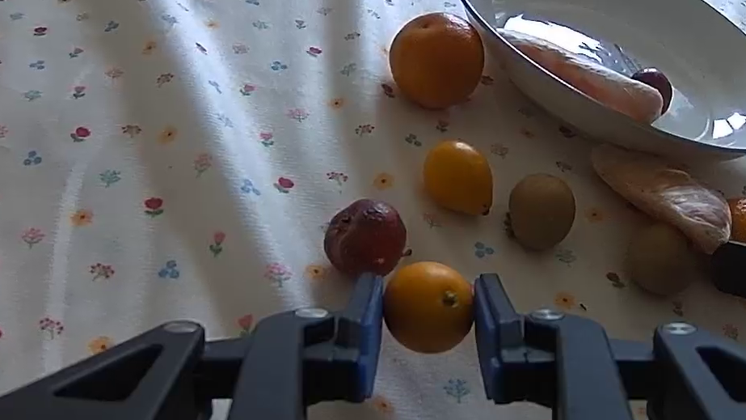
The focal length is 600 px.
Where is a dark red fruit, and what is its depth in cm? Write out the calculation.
Pixel: (368, 235)
Edges: (325, 237), (406, 237)
Size in the image = 406 - 325 = 81 px
True size: about 2.5 cm
Depth = focal length * true size / size in the image = 600 * 2.5 / 81 = 18.5 cm
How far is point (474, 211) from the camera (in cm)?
21.7
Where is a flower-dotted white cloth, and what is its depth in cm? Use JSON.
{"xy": [99, 114], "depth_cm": 20.8}
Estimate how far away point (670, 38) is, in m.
0.364
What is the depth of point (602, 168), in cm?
24.3
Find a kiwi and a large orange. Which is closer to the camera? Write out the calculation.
Kiwi: at (543, 210), depth: about 21.0 cm
Large orange: at (436, 56), depth: about 24.9 cm
Comparison: 21.0 < 24.9
Answer: kiwi
